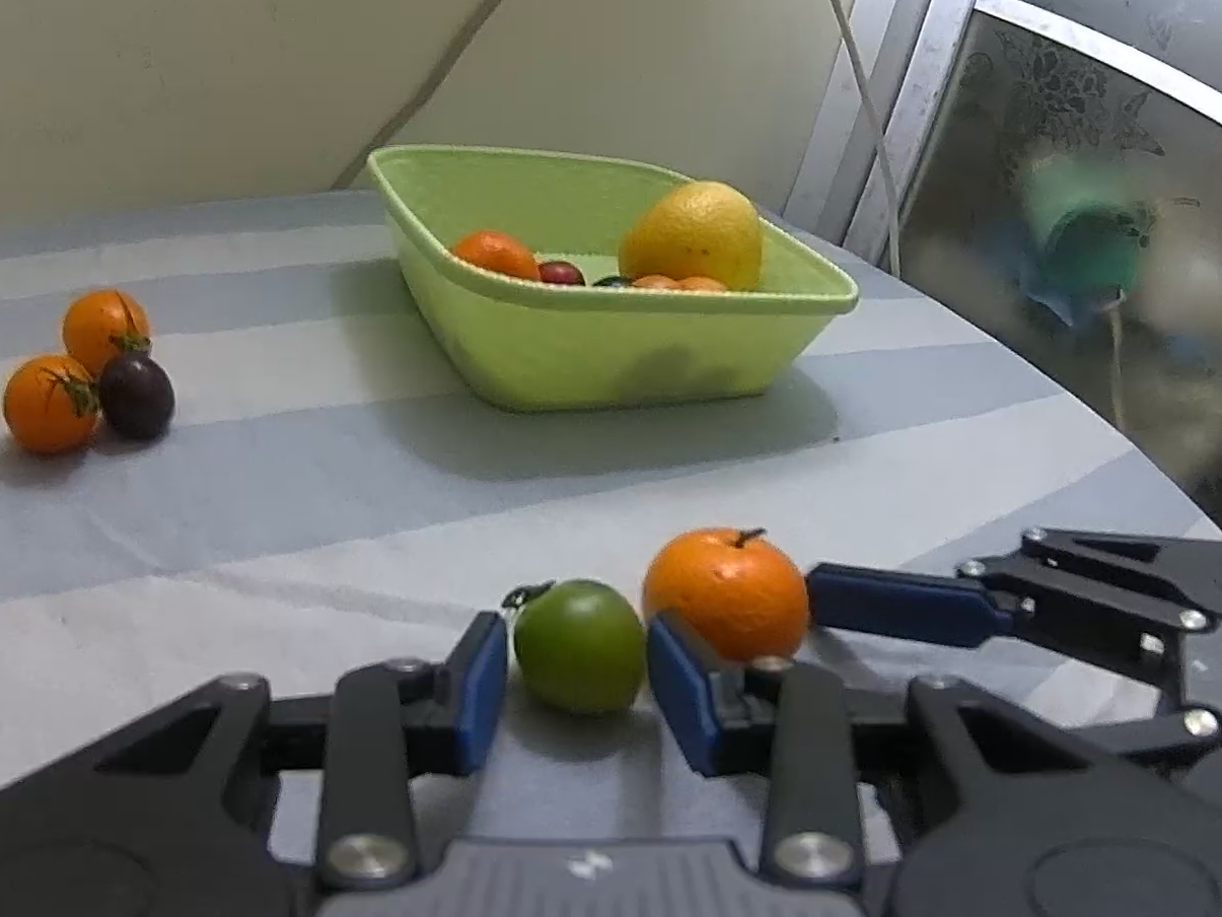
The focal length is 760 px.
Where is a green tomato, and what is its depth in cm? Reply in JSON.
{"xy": [579, 638], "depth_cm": 15.0}
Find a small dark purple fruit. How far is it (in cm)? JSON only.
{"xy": [134, 386], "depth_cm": 19.0}
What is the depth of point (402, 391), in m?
0.249
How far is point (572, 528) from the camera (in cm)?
21.4
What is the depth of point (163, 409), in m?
0.197
